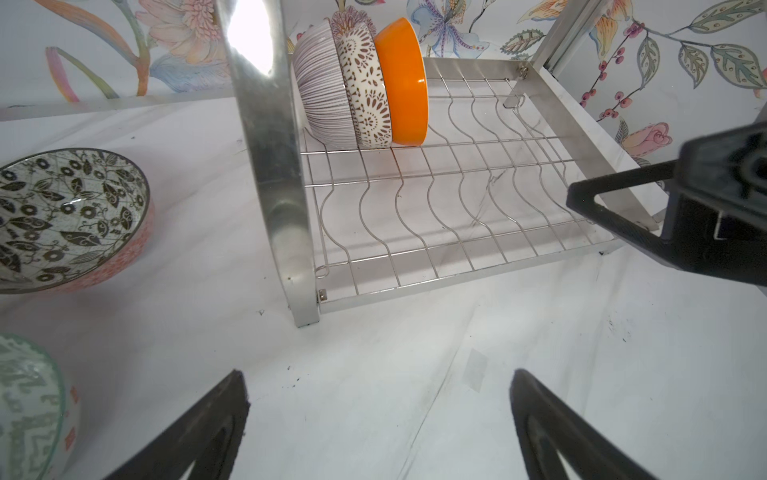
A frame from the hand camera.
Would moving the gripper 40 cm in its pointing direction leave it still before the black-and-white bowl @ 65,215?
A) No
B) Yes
A
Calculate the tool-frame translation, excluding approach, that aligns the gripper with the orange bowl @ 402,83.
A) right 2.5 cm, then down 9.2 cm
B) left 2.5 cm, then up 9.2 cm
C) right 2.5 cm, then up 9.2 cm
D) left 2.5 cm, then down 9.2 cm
C
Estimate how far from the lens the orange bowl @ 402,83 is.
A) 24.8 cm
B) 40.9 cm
A
